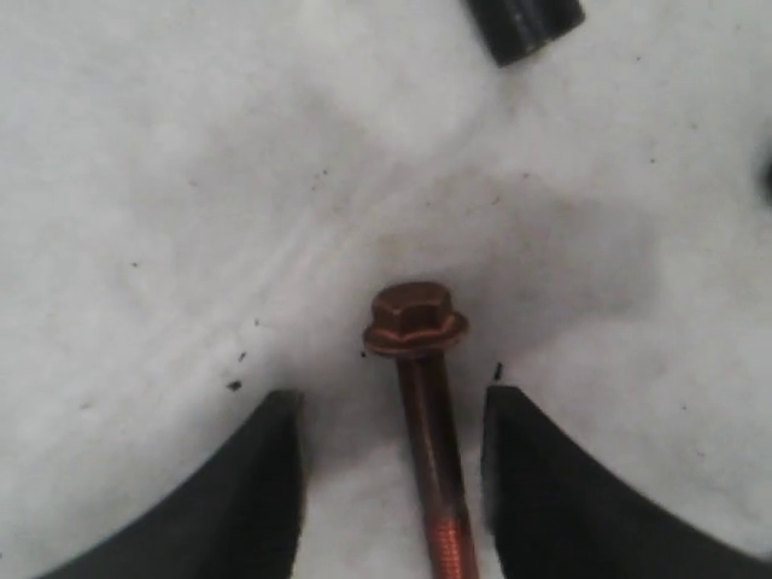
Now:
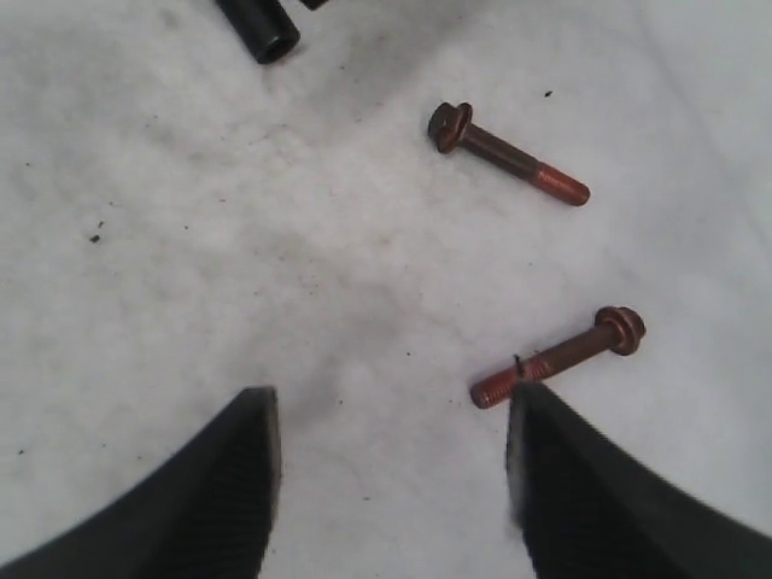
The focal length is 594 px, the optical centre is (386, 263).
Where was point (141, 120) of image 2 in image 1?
[308, 178]
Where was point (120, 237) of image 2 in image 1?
[271, 374]
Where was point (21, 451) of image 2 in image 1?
out of view
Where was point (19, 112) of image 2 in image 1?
[123, 174]
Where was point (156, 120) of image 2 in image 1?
[330, 176]
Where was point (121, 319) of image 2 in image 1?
hidden
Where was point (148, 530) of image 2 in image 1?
on the gripper
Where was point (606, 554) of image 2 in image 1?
on the gripper
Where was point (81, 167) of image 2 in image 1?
[217, 264]
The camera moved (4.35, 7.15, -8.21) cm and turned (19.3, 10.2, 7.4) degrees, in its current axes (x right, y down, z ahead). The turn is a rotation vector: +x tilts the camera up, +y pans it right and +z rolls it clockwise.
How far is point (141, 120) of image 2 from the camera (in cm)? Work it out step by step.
In image 1: (308, 178)
Lens distortion: small
Corrected for the turn = (308, 178) rotated by (-19.3, -10.2, -7.4) degrees = (197, 400)
Disparity in y = 400 - 120 = 280 px
Pixels from centre = 400 - 263 = 137 px
Depth = (focal length * move down - pixels from centre * move ahead) / disparity = (594 * 7.15 - 137 * (-8.21)) / 280 = (4247.1 - (-1124.77)) / 280 = 5371.87 / 280 = 19.2 cm
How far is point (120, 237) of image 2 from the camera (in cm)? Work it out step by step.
In image 1: (271, 374)
Lens distortion: small
Corrected for the turn = (271, 374) rotated by (-19.3, -10.2, -7.4) degrees = (163, 643)
Disparity in y = 643 - 237 = 406 px
Pixels from centre = 643 - 263 = 380 px
Depth = (focal length * move down - pixels from centre * move ahead) / disparity = (594 * 7.15 - 380 * (-8.21)) / 406 = (4247.1 - (-3119.8)) / 406 = 7366.9 / 406 = 18.1 cm
